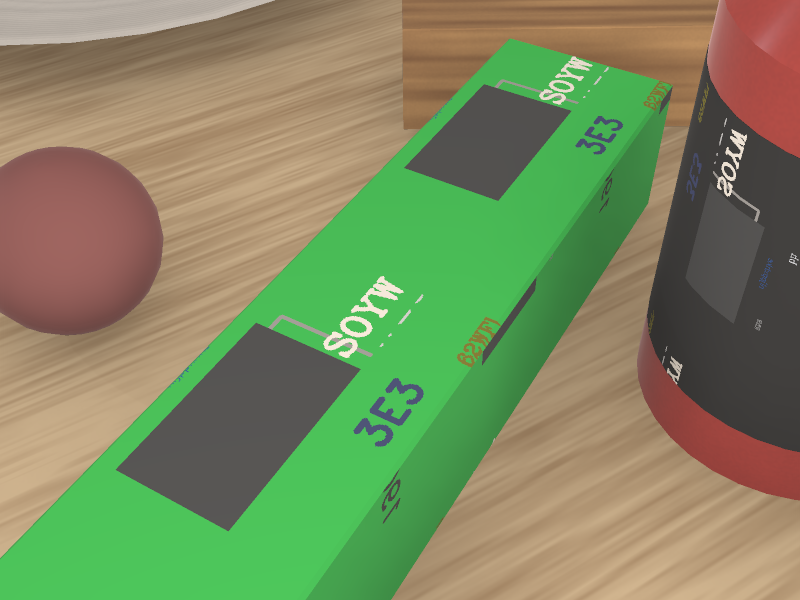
| camera depth of the ball at <74, 241> | 0.21 metres. |
| farther item, the spot at pixel <798, 27> vs the spot at pixel <500, 403> | The spot at pixel <500, 403>. |
| the spot at pixel <165, 403> distance from lens | 0.17 metres. |
| camera distance difference the spot at pixel <230, 212> vs the spot at pixel <138, 398> | 0.05 metres. |
| closer one (the spot at pixel <517, 90>, the spot at pixel <667, 305>) | The spot at pixel <667, 305>. |
| real distance the ball at <74, 241> to the spot at pixel <798, 27> | 0.14 metres. |
| distance the spot at pixel <230, 212> to the spot at pixel <517, 90> | 0.08 metres. |
